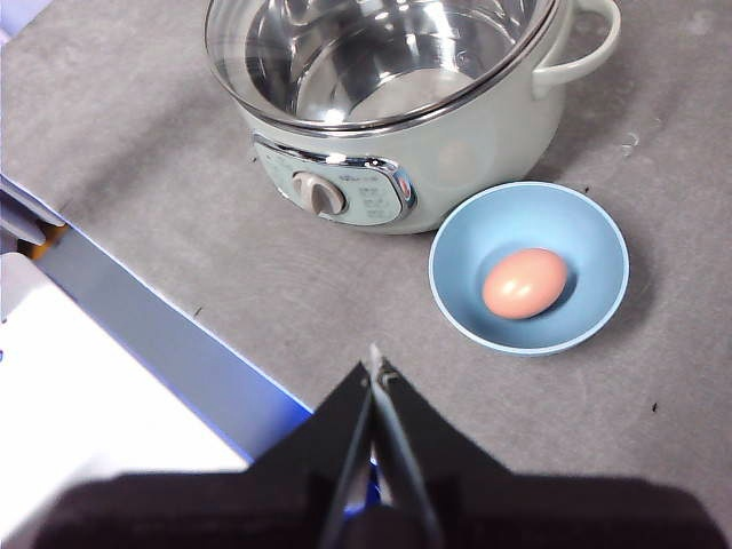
<question>Let me know the depth of the point at x=68, y=20. Measure in centimeters. No need to be exact. Don't use digits.</question>
<answer>seventy centimetres</answer>
<question>Which has the larger distance to the camera, the point at x=662, y=442 or the point at x=134, y=353?</question>
<answer>the point at x=134, y=353</answer>
<question>Give an estimate of the distance between the point at x=159, y=150 and the plate at x=528, y=212. Measure in centimeters. No need to be exact. Don't use digits.</question>
<answer>thirty-eight centimetres</answer>
<question>Estimate the depth separation of the point at x=159, y=150 relative to the point at x=644, y=341. Measure in centimeters. No need to be exact. Don't use digits.</question>
<answer>twenty centimetres</answer>
<question>Depth reading at the plate at x=528, y=212 (centimeters)? No need to be exact. Don't use digits.</question>
<answer>thirty-six centimetres</answer>
<question>Give the 3D distance separating the point at x=134, y=353 and the point at x=662, y=442. Measure in centimeters. No need to be exact. Don't use digits.</question>
<answer>forty-one centimetres</answer>
<question>what is distance of the point at x=633, y=352 to the camera
Measure in centimeters. No need to be exact. Don't use digits.</question>
<answer>thirty-four centimetres</answer>
